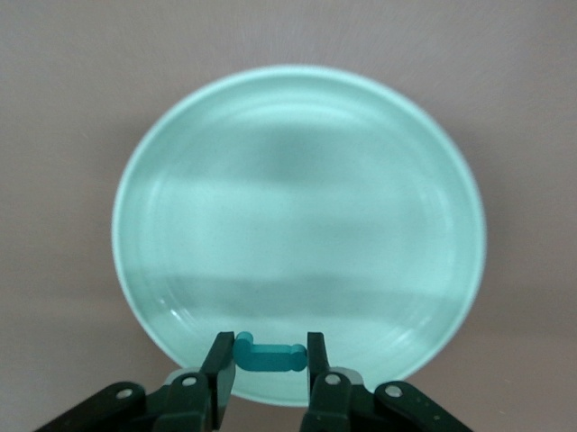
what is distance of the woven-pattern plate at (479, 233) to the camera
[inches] not in view
